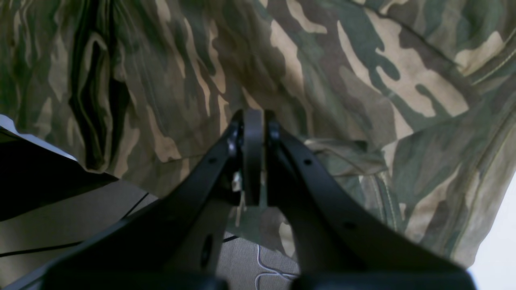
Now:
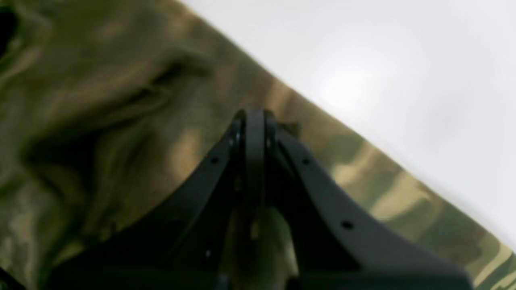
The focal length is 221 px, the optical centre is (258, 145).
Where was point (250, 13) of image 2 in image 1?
out of view
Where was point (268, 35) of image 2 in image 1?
out of view
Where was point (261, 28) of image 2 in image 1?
out of view
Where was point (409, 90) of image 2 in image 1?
out of view
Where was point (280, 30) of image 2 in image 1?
out of view
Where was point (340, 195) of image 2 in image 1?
on the gripper
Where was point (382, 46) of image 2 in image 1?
out of view
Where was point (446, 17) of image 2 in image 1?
out of view
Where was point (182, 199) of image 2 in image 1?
on the gripper
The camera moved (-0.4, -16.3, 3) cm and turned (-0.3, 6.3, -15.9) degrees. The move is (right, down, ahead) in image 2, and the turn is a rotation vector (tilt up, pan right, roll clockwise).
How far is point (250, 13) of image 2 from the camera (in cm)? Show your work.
Match in image 1: out of view, so can't triangulate
Estimated depth ≈ 12.0 cm
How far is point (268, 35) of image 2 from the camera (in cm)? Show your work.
Match in image 1: out of view, so can't triangulate
Estimated depth ≈ 12.0 cm
